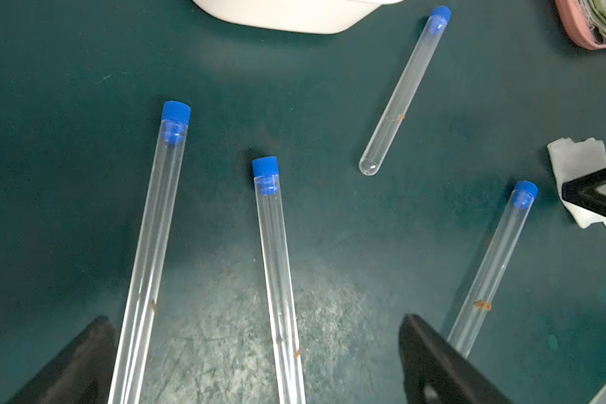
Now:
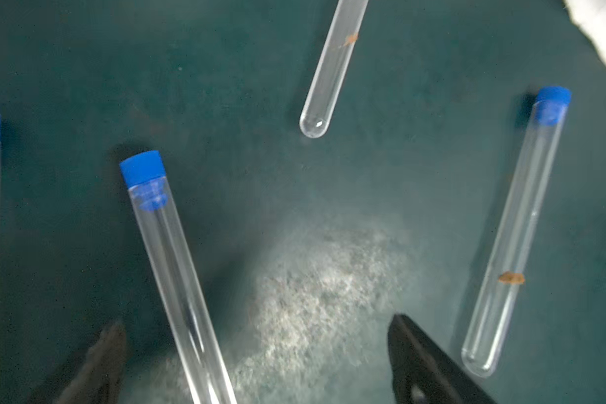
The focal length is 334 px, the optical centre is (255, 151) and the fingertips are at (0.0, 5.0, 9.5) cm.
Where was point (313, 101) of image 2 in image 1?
[370, 151]
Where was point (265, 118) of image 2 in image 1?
[337, 154]
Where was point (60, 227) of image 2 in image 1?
[209, 191]
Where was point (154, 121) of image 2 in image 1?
[271, 138]
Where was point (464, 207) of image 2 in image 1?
[455, 252]
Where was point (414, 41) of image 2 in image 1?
[439, 128]
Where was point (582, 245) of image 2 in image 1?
[534, 302]
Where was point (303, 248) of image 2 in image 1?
[348, 248]
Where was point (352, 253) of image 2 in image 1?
[378, 261]
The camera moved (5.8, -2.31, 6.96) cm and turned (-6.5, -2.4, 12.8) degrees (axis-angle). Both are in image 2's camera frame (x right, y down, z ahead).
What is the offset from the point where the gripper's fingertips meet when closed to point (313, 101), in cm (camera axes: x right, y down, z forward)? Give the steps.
In image 1: (370, 151)
Lens distortion: small
Without the rotation = (370, 151) rotated by (6.5, 2.4, -12.8) degrees = (380, 85)
Shift in x = 380 - 313 = 67 px
Pixels from centre = 380 - 255 = 125 px
Depth = (focal length × move right - pixels from centre × move ahead) / shift = (334 × 5.8 - 125 × 6.96) / 67 = (1937.2 - 870) / 67 = 1067.2 / 67 = 15.9 cm
Right of the camera ≈ 2.8 cm
Down from the camera ≈ -2.2 cm
From the fingertips = (right, down, depth) - fingertips = (2.8, -2.2, 15.9) - (0.0, 5.0, 9.5) = (2.8, -7.2, 6.4) cm
Is that point where the fingertips would close? no
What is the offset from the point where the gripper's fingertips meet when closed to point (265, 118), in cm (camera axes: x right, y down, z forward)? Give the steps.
In image 1: (337, 154)
Lens distortion: small
Without the rotation = (337, 154) rotated by (6.5, 2.4, -12.8) degrees = (347, 96)
Shift in x = 347 - 265 = 82 px
Pixels from centre = 347 - 255 = 92 px
Depth = (focal length × move right - pixels from centre × move ahead) / shift = (334 × 5.8 - 92 × 6.96) / 82 = (1937.2 - 640.32) / 82 = 1296.88 / 82 = 15.8 cm
Right of the camera = (x - centre x) × depth / focal length = (265 - 255) × 15.8 / 334 = 0.5 cm
Down from the camera = (y - centre y) × depth / focal length = (118 - 151) × 15.8 / 334 = -1.6 cm
From the fingertips = (right, down, depth) - fingertips = (0.5, -1.6, 15.8) - (0.0, 5.0, 9.5) = (0.5, -6.6, 6.3) cm
Is that point where the fingertips would close? no
